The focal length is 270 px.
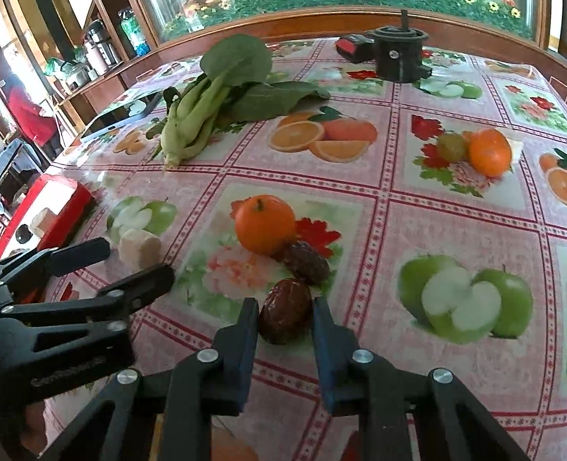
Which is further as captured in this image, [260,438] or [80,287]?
[80,287]

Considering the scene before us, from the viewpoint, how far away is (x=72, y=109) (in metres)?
1.412

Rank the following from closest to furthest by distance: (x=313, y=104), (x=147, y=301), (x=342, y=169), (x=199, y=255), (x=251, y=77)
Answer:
(x=147, y=301), (x=199, y=255), (x=342, y=169), (x=313, y=104), (x=251, y=77)

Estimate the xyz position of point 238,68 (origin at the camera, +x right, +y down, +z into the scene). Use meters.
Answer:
(-0.050, -0.183, 0.257)

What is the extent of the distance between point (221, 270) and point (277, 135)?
0.128 metres

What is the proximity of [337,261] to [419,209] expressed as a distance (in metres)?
0.064

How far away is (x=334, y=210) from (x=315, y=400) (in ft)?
0.357

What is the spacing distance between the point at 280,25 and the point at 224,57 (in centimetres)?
88.0

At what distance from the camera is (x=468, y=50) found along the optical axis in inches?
25.91

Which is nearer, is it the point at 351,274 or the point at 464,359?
the point at 464,359

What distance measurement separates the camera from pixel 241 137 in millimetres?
230

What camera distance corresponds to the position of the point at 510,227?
126 mm

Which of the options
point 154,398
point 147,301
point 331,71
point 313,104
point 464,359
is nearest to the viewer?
point 154,398

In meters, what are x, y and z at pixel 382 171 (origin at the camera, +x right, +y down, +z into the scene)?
(0.069, -0.041, 0.174)

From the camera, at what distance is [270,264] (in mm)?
149

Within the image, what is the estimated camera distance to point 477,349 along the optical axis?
0.313 feet

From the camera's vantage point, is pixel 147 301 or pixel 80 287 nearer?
pixel 147 301

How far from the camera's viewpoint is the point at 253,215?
0.139m

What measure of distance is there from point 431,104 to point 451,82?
73 millimetres

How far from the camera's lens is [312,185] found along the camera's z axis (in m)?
0.179

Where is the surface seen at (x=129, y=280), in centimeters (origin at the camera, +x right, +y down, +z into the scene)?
(-8.0, 2.5, 12.0)

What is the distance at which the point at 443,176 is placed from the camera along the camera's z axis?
0.162m

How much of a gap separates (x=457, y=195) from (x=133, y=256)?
21.7 centimetres
